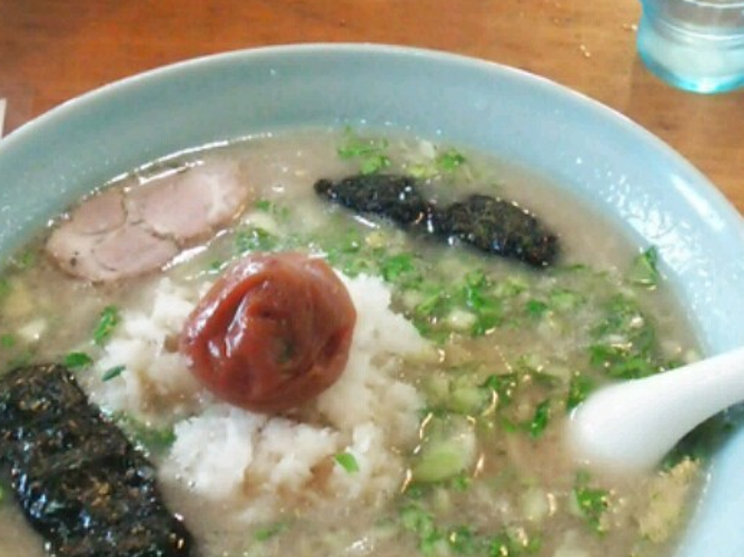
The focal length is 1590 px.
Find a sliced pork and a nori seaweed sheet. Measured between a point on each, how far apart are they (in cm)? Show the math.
Sliced pork: pixel (148, 222), depth ≈ 41.8 cm
Nori seaweed sheet: pixel (68, 471), depth ≈ 35.4 cm
Difference across the image ≈ 6.4 cm
Depth difference = 41.8 - 35.4 = 6.4 cm
Distance = √(difference across the image² + depth difference²) = √(6.4² + 6.4²) = 9.1 cm
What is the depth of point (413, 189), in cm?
42.1
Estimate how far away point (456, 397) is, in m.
0.374
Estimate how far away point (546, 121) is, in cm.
41.8
